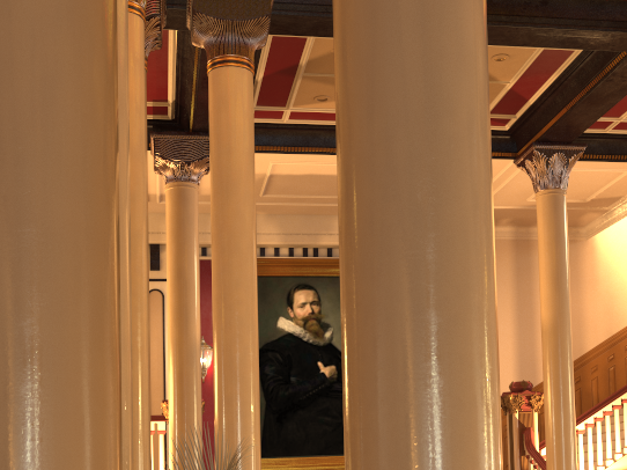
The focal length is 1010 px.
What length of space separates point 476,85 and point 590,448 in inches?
440

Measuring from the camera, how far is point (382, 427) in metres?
2.06

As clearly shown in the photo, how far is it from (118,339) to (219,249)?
575cm

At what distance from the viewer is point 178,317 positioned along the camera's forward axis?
10848 millimetres

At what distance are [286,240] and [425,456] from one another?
13956mm

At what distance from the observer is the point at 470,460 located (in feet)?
6.65

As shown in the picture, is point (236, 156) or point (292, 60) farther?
point (292, 60)

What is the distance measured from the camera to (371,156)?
7.23 feet

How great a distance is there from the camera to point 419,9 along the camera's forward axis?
7.37 ft

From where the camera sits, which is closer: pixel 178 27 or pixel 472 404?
pixel 472 404

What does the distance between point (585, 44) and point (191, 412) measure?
5279mm

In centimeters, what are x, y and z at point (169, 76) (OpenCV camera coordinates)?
(-144, -153, 1057)

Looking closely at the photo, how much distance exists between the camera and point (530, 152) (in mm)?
11898

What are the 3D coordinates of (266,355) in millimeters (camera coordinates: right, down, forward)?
(-712, 1895, 15809)

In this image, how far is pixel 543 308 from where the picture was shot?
11.6 metres

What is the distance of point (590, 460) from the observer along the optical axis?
492 inches

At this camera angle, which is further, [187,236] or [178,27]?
[187,236]

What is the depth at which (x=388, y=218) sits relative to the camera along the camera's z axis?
2152 millimetres

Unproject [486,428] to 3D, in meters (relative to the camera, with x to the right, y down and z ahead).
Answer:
(0.37, 0.40, 2.07)

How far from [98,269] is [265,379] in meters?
13.8

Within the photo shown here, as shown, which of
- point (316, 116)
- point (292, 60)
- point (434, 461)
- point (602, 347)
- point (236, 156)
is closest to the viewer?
point (434, 461)

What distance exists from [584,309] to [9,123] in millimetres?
15951

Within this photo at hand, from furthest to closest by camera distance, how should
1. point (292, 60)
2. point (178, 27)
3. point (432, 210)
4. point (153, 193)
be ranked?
point (153, 193) > point (292, 60) > point (178, 27) > point (432, 210)
